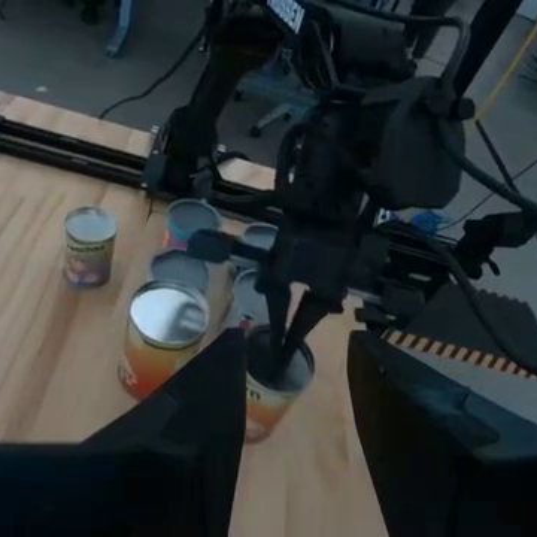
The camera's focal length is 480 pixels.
The lid @ x=170, y=306 lies to the gripper's left.
Projected onto the approach axis, the distance from the fingertips to the lid @ x=170, y=306 comes to 0.279 meters.
